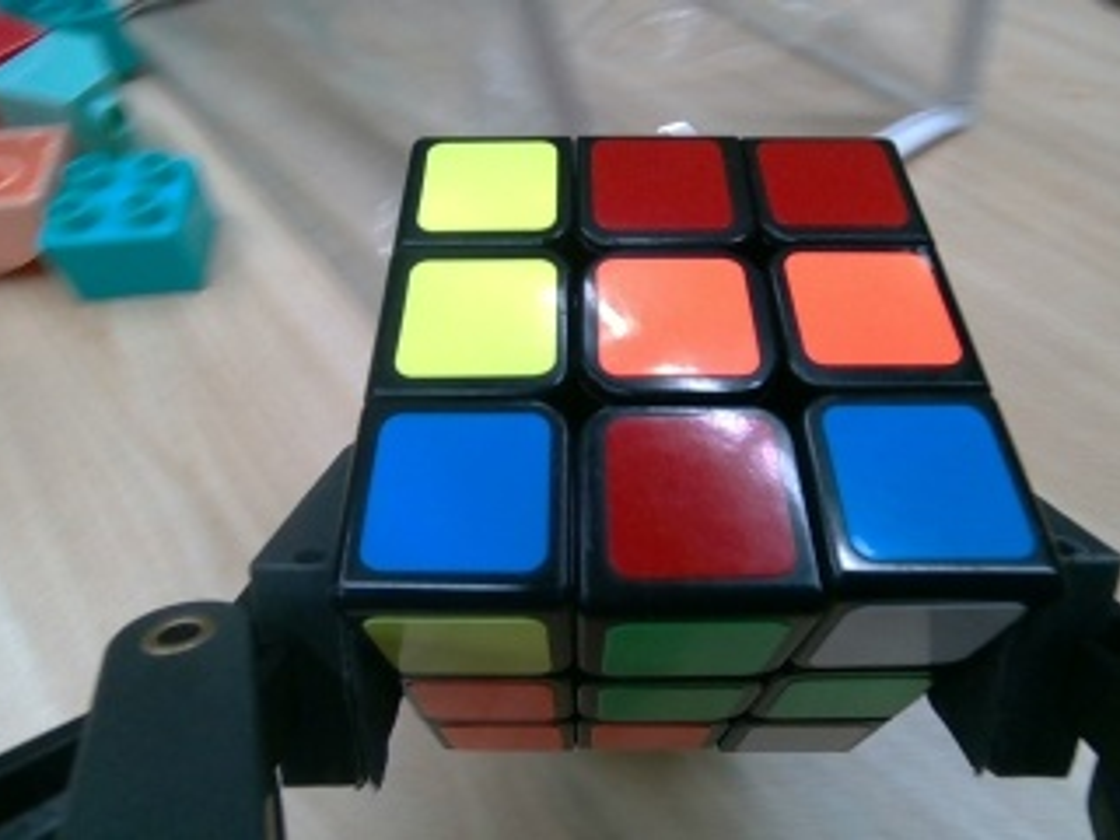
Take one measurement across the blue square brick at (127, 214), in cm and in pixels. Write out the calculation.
Actual size ≈ 3.5 cm
Edges: (125, 160), (132, 293)
Size in the image = √((132 - 125)² + (293 - 160)²) = 133 px
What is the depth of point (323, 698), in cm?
6.8
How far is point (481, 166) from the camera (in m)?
0.086
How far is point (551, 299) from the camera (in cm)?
7.5
